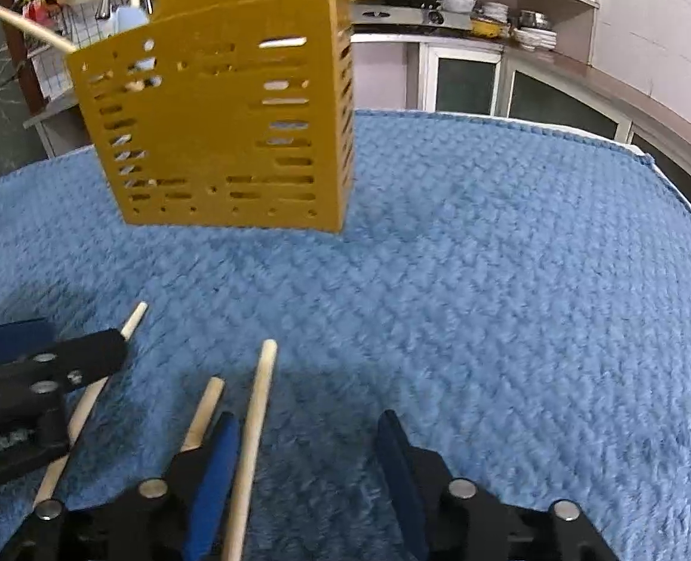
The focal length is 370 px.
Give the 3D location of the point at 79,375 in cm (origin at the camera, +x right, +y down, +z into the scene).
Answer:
(-9.3, 3.1, 10.1)

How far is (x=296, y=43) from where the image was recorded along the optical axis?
0.142m

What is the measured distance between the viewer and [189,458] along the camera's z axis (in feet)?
0.267

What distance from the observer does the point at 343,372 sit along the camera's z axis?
0.473 ft

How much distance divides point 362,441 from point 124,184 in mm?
206

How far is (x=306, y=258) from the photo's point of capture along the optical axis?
19.3 cm

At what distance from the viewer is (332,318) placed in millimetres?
164

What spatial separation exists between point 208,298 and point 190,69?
117 mm

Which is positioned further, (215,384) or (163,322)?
(163,322)

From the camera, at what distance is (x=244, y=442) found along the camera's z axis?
11.9cm

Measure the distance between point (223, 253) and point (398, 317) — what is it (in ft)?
0.332

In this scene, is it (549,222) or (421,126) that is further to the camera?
(421,126)

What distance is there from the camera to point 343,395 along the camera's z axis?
13.7 centimetres

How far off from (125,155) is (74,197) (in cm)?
13.5

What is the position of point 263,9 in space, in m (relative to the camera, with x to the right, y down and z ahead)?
(-0.031, -0.120, 0.126)

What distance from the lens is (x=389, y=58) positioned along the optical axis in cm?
102.4

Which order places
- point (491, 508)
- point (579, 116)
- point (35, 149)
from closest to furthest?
point (491, 508), point (579, 116), point (35, 149)

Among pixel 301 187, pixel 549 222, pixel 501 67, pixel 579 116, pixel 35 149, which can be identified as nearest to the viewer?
pixel 301 187

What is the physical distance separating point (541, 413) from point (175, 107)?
0.734ft

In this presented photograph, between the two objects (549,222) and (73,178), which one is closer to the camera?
(549,222)

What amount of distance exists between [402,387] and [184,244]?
0.489 ft

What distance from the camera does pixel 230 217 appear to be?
0.210m

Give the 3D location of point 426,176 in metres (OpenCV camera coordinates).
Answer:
(0.060, -0.076, 0.258)
